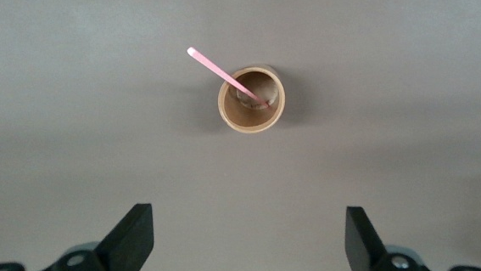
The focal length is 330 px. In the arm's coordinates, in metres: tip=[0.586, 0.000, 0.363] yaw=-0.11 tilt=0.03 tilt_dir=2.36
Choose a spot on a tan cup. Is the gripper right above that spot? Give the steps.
Tan cup: at (248, 116)
Going straight down, the gripper lands at: (267, 121)
Gap right in the image ≈ -0.029 m
Gap up in the image ≈ -0.003 m
Image right, in the arm's axes = (cos(yaw), sin(yaw)) = (cos(-0.11), sin(-0.11)) = (0.994, -0.110)
Image up, in the arm's axes = (-sin(yaw), cos(yaw)) = (0.110, 0.994)
Move = gap right × image right + gap up × image up = -0.029 × (0.994, -0.110) + (-0.003) × (0.110, 0.994) = (-0.029, 0.000) m
Target = tip + move = (0.586, 0.000) + (-0.029, 0.000) = (0.557, 0.000) m
Distance to move = √((-0.029)² + 0.000²) = 0.029 m
Lined up (within 0.02 m)? 0.029 ≥ 0.02, so no
